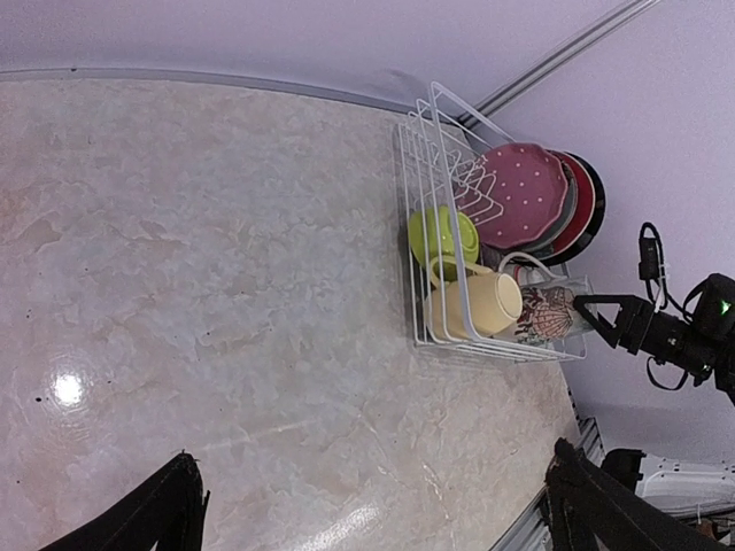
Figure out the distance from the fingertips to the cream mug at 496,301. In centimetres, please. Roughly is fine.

The gap is 37 centimetres.

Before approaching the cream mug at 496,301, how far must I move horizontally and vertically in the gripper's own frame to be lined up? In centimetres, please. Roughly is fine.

Go 14 centimetres to the right and 13 centimetres down.

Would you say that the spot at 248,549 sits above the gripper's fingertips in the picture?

No.

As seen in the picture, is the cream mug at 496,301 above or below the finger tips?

The cream mug at 496,301 appears above the finger tips in the picture.

